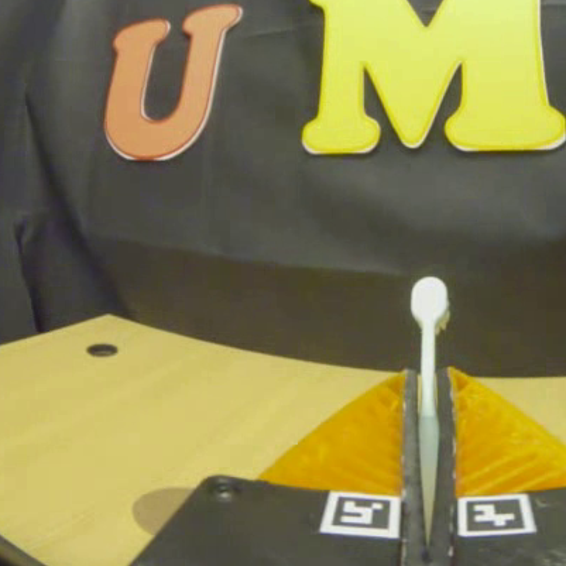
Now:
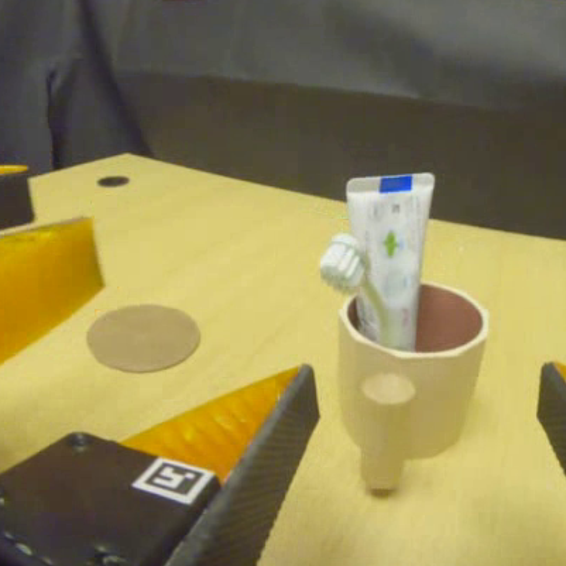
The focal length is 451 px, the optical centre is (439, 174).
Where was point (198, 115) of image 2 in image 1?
[177, 282]
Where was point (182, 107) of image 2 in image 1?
[160, 274]
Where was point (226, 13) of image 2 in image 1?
[192, 180]
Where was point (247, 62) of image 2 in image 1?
[221, 233]
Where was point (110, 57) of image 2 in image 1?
[79, 215]
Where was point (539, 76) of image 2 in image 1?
[518, 237]
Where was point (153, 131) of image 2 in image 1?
[128, 288]
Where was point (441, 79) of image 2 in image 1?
[420, 249]
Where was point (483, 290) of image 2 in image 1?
hidden
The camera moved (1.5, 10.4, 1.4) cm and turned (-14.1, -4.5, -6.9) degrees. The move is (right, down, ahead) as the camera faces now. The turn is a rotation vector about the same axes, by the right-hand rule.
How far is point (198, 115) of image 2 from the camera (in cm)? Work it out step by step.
Match in image 1: (177, 282)
Lens distortion: too large to triangulate
Depth by eye ≈ 68.9 cm
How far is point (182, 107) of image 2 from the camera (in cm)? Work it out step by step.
Match in image 1: (160, 274)
Lens distortion: too large to triangulate
Depth by eye ≈ 69.1 cm
